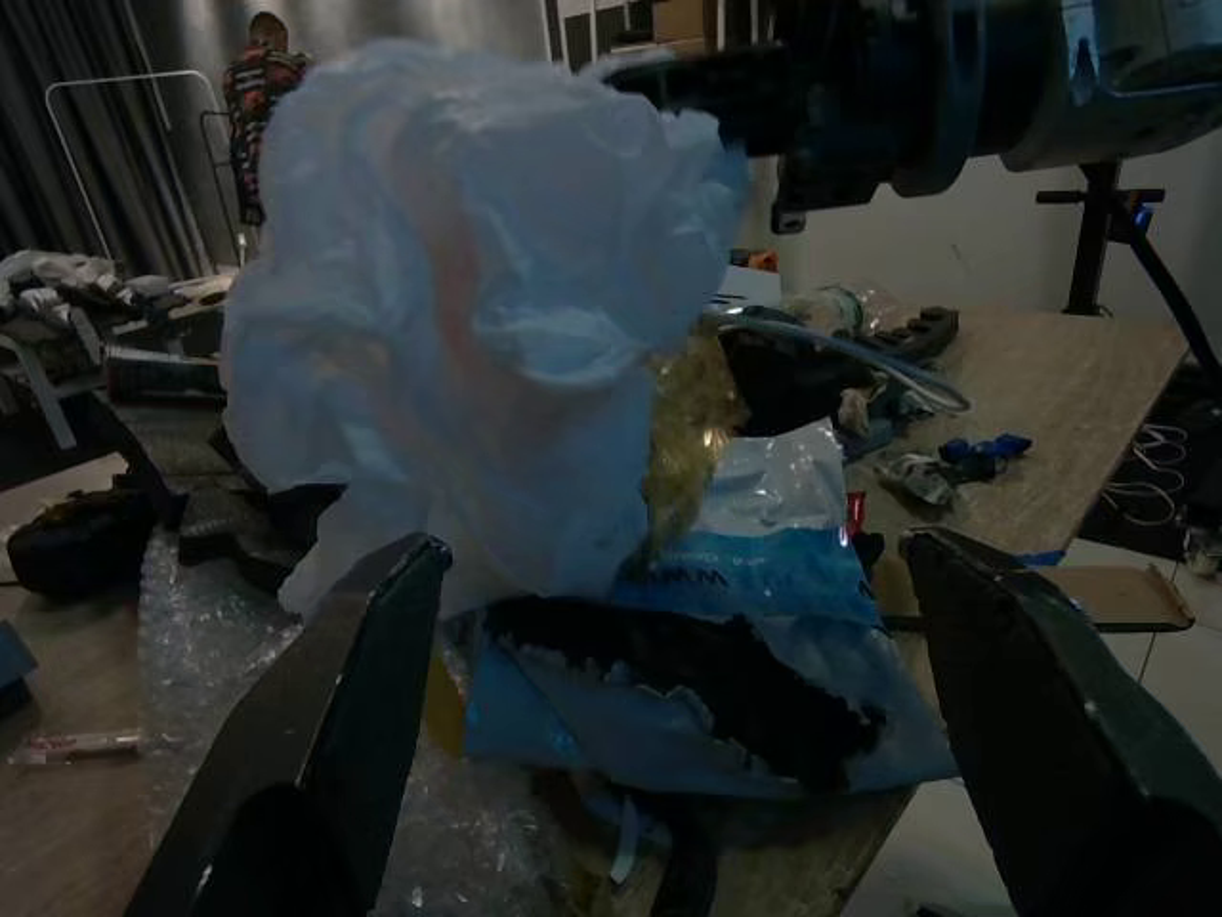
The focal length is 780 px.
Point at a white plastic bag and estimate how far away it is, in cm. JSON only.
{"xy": [499, 230], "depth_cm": 19.4}
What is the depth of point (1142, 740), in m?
0.067
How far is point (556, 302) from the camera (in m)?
0.202
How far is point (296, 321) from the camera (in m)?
0.208
